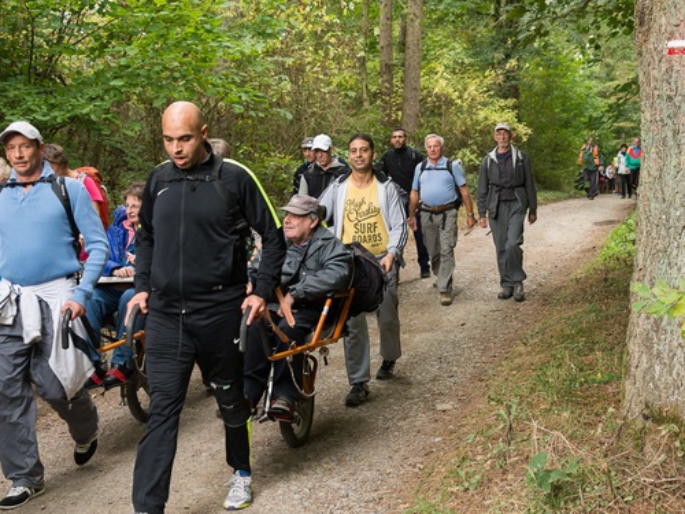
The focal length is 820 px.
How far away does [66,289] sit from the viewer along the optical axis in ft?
18.3

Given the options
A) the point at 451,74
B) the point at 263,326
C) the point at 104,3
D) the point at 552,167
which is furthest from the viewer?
the point at 552,167

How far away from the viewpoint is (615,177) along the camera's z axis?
104ft

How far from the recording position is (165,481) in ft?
15.5

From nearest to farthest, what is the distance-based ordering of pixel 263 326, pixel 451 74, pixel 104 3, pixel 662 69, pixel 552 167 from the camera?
pixel 662 69 < pixel 263 326 < pixel 104 3 < pixel 451 74 < pixel 552 167

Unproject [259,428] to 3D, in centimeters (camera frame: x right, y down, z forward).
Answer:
(-68, 141, 673)

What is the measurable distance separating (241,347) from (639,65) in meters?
2.79

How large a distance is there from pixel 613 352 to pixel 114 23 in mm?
7286

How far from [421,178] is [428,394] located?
4.70 metres

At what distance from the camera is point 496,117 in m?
23.9

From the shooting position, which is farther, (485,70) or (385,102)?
(485,70)

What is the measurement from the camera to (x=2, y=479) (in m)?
6.17

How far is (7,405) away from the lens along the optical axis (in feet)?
18.1

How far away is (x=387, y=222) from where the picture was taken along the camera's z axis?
7321 millimetres

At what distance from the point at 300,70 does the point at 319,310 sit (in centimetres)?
1162

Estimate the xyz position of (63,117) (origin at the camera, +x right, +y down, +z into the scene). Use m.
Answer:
(-3.11, -1.56, 9.30)

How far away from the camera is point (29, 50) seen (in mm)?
10234

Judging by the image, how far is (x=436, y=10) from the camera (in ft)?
86.7

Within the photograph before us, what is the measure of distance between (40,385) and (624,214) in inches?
751

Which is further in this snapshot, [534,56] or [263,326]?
[534,56]

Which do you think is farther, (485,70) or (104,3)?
(485,70)

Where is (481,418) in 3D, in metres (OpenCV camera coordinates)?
(1.03, 1.20, 6.03)

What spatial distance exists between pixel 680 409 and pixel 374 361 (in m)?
4.44
